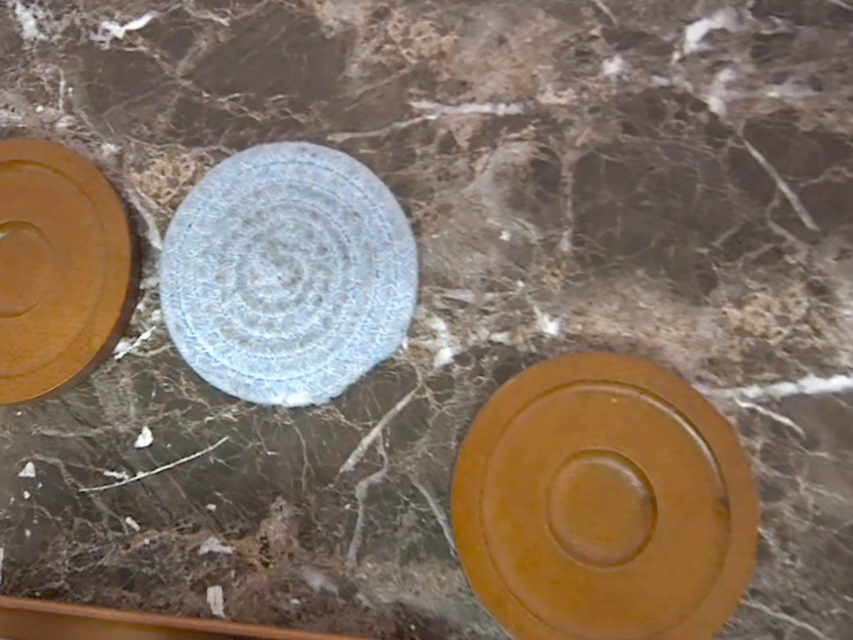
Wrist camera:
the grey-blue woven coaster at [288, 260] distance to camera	0.28 m
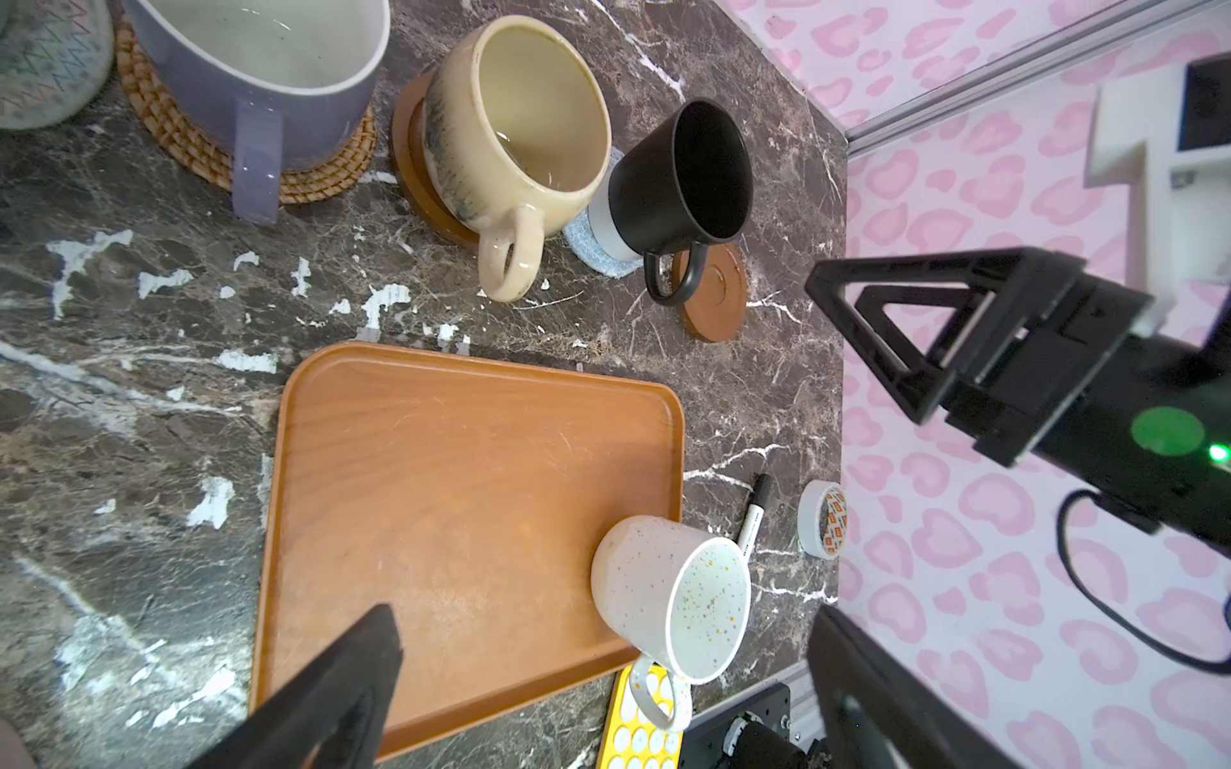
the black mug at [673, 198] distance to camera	0.27 m
